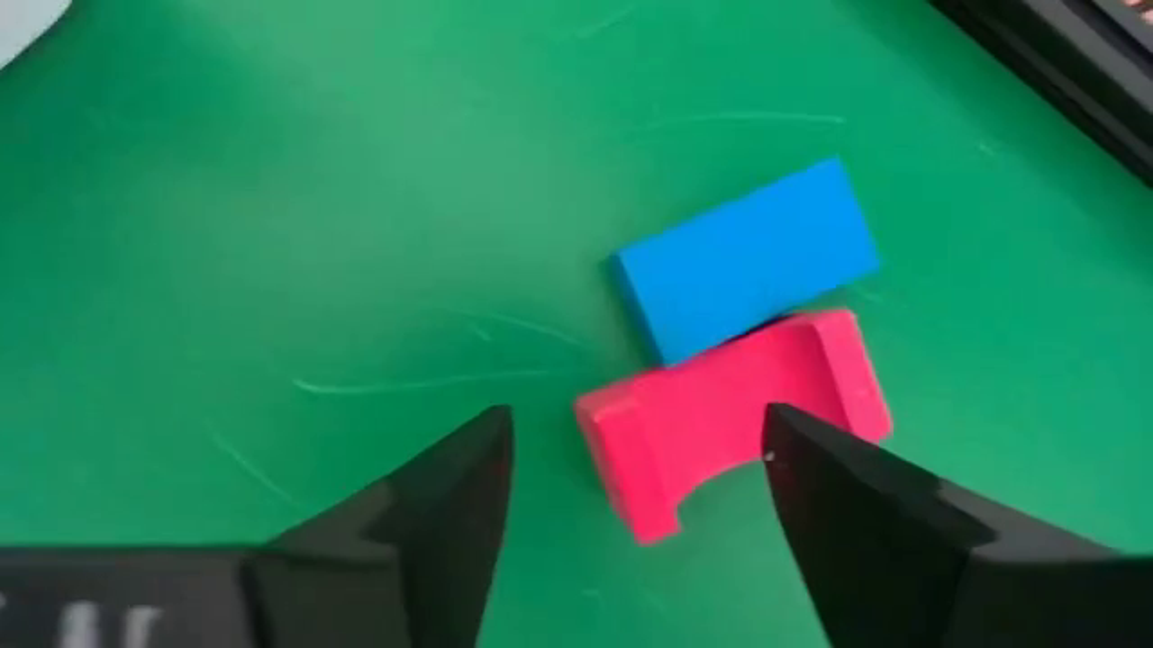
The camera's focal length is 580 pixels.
Prompt: gripper aperture needed for the blue rectangular bar? Reply in plain English.
Response: The real width of the blue rectangular bar is roughly 1.1 inches.

Prompt: If you measured the blue rectangular bar with a tape, what would you get along its longest side? Reply in plain English.
Response: The longest side of the blue rectangular bar is approximately 2.3 inches.

Prompt: Quick check: how far is the blue rectangular bar at pixel (743, 256) from the pink arch-shaped block at pixel (730, 418)? Reply in plain English.
Response: Measured in 3D, the distance from the blue rectangular bar to the pink arch-shaped block is 1.5 inches.

Prompt: The blue rectangular bar — depth? Reply in plain English.
Response: The blue rectangular bar is at a depth of 5.3 inches.

